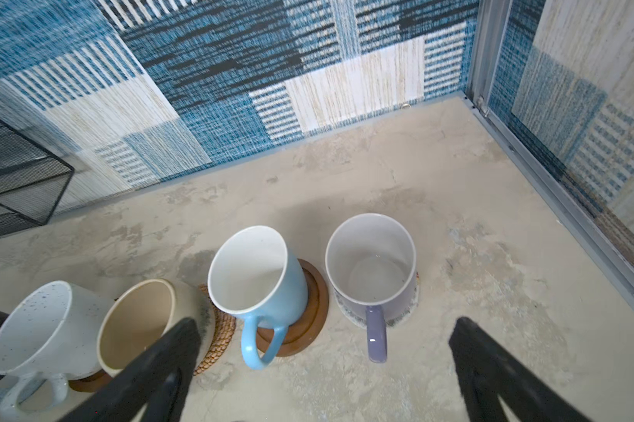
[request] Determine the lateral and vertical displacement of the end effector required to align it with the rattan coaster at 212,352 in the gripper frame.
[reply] 13.6 centimeters to the left, then 22.6 centimeters down.
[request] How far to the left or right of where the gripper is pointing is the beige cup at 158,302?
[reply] 19.7 centimeters to the left.
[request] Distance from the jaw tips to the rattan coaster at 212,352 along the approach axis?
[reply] 14.1 centimeters.
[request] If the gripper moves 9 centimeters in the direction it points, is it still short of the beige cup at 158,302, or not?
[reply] Yes.
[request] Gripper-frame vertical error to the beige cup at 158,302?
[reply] 16.8 centimeters down.
